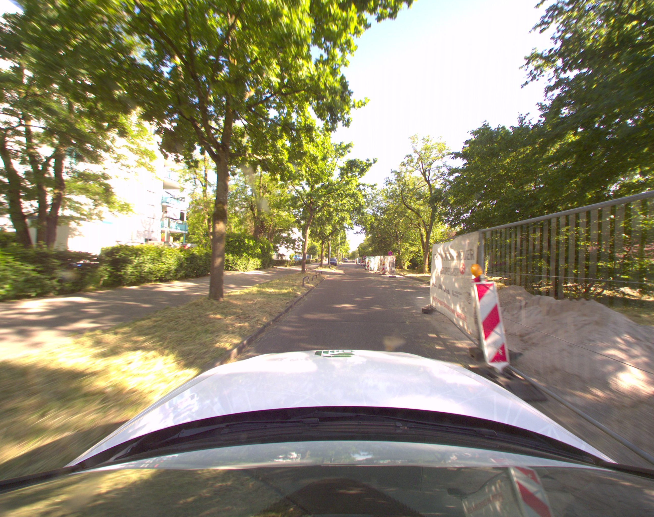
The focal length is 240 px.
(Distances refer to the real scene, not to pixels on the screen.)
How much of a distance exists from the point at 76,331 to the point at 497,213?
43.0ft

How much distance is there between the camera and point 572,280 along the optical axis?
10041mm

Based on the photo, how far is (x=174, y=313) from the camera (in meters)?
5.35

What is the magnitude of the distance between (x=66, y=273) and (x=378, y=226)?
113ft

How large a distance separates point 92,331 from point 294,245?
107 feet

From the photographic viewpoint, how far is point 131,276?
29.9 feet

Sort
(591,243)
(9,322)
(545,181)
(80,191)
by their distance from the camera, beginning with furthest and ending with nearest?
1. (80,191)
2. (591,243)
3. (545,181)
4. (9,322)

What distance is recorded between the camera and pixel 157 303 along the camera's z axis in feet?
22.2

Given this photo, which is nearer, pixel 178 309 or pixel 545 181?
pixel 178 309

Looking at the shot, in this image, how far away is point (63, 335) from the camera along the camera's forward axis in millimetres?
4045

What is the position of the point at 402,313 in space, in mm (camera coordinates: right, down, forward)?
(1976, 1571, 6866)

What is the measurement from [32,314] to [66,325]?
139cm

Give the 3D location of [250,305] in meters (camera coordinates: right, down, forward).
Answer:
(-2.13, 1.25, 6.44)

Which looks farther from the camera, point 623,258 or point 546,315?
point 623,258

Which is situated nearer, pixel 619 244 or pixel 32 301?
pixel 32 301

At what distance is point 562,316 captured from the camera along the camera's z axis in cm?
469

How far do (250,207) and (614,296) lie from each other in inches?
989

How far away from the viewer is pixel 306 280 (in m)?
14.5

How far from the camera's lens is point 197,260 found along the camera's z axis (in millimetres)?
12887

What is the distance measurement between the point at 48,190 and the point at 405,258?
33.6 meters

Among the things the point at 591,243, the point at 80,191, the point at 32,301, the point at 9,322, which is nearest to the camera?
the point at 9,322

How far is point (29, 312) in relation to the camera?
519cm

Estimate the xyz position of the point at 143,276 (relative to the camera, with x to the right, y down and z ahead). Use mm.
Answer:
(-7413, 767, 9662)
